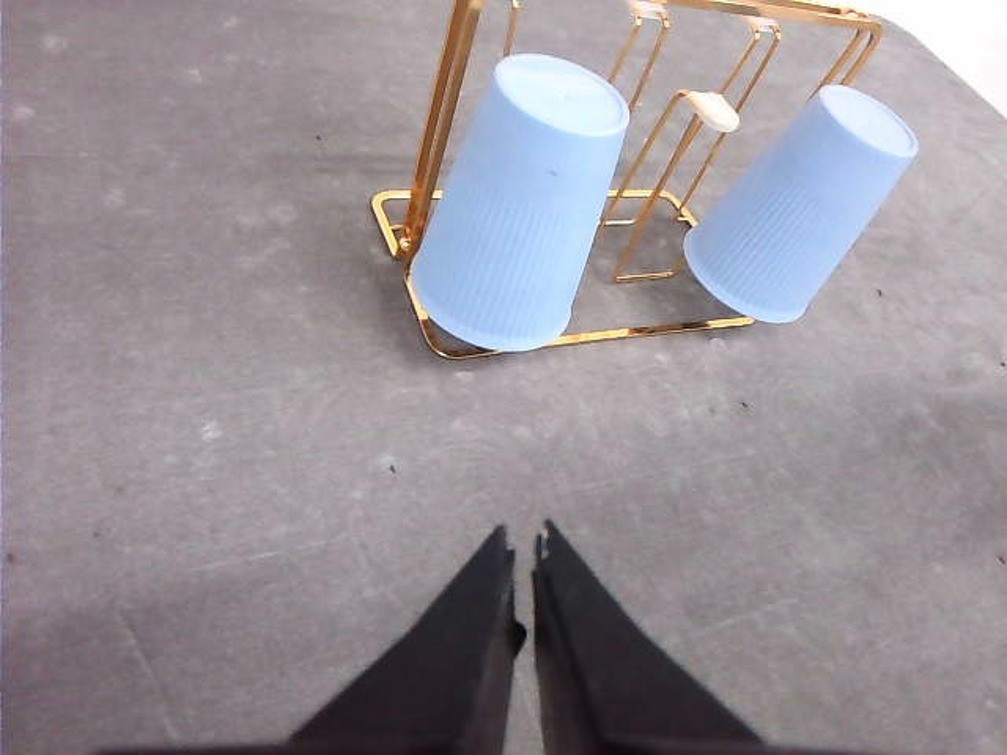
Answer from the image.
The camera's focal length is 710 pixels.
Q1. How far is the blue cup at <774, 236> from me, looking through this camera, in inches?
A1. Approximately 15.0 in.

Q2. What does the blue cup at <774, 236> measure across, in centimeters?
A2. Maybe 6.8 cm.

